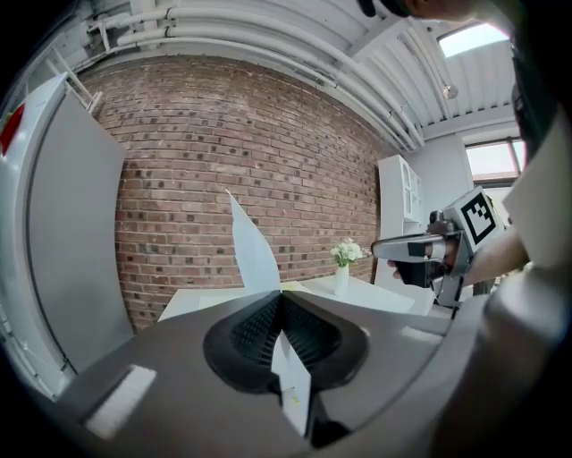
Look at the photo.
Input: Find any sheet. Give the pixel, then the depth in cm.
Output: (254, 254), 13 cm
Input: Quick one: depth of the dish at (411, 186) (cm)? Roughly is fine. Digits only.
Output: No dish visible
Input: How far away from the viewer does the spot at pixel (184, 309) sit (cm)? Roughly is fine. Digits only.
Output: 46
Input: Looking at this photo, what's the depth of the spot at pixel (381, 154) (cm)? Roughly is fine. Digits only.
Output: 144
